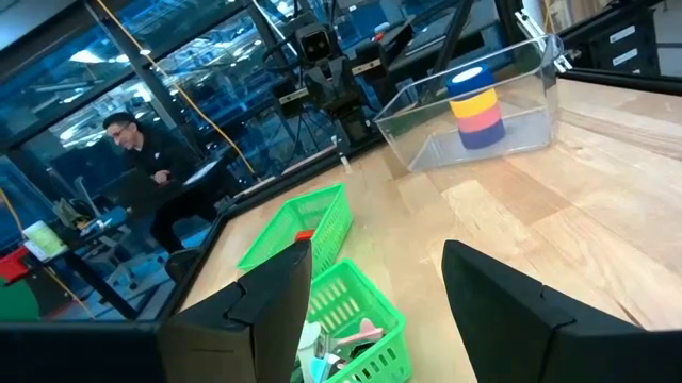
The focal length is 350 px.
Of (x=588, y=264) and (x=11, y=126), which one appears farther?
(x=11, y=126)

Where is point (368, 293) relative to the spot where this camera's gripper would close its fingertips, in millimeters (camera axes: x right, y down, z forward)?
(10, 63, 177)

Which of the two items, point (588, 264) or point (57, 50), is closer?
point (588, 264)

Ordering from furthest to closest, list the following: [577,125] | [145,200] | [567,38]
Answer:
1. [145,200]
2. [567,38]
3. [577,125]

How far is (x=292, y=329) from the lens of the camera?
0.271ft

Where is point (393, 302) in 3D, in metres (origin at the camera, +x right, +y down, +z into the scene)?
(0.047, 0.102, 0.326)

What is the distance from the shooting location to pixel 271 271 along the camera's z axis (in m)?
0.079

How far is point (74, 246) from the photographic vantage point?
227.0 centimetres

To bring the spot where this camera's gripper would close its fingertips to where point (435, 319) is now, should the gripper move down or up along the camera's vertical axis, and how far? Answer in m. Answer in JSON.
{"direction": "down", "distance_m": 0.085}

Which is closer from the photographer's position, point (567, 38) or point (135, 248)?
point (567, 38)

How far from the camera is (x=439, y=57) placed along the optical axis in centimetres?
68.9

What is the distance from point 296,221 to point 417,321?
0.300 meters

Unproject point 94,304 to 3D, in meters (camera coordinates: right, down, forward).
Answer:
(-2.086, 0.919, 2.852)

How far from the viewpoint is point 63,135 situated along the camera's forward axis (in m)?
2.668

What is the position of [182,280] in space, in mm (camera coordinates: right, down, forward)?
(-280, 149, 596)

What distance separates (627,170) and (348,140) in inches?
20.02

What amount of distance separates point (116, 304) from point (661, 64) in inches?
140.17

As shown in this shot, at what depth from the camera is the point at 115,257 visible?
2915 mm

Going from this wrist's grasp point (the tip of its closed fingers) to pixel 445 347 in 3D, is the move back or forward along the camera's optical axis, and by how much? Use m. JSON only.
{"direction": "forward", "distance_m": 0.153}

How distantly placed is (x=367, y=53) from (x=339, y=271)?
37.3 cm

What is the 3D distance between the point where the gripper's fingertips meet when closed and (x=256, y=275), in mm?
44

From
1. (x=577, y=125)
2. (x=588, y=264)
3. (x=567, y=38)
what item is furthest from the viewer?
(x=567, y=38)

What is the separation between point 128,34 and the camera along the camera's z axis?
2545 mm

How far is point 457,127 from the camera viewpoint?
469 mm

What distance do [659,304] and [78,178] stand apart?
3.443m

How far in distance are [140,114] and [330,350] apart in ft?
9.805

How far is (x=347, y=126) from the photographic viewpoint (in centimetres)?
72.8
